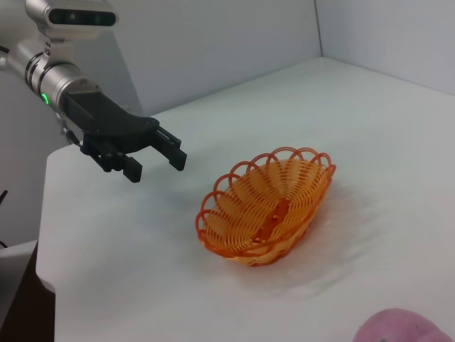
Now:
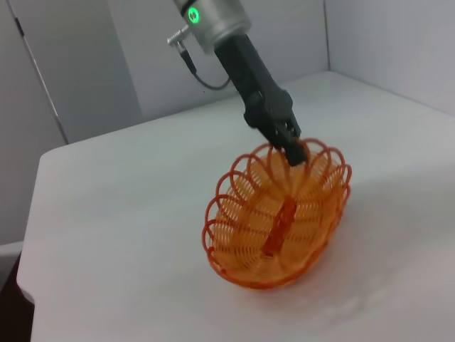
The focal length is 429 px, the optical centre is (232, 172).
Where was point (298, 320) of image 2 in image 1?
[300, 289]
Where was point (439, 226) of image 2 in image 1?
[430, 197]
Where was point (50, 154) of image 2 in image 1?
[57, 153]
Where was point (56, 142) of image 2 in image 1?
[61, 142]
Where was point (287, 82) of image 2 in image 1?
[280, 70]
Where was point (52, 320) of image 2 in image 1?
[72, 303]
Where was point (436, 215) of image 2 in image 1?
[427, 188]
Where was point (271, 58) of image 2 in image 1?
[266, 48]
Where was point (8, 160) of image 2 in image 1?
[16, 162]
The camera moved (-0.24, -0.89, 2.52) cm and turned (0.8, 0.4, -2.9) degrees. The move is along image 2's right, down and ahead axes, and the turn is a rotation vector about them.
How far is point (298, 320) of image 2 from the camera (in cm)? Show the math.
Same point in image 1: (300, 289)
Lens distortion: small
With the camera's turn undone = (300, 289) rotated by (-0.8, -0.4, 2.9) degrees = (291, 299)
Parallax in y = 299 - 320 = -21 px
Pixels from centre = 299 - 172 = 127 px
Depth = (focal length * move down - pixels from centre * move ahead) / parallax = (429 * (-0.89) - 127 * 2.52) / (-21) = (-381.81 - 320.04) / (-21) = -701.85 / (-21) = 33.4 cm
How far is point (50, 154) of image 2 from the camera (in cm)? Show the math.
Same point in image 1: (57, 153)
Lens distortion: small
With the camera's turn undone = (57, 153) rotated by (-0.8, -0.4, 2.9) degrees = (55, 150)
Parallax in x = 55 - 50 = 5 px, too small to triangulate
Estimated depth ~ 78.5 cm
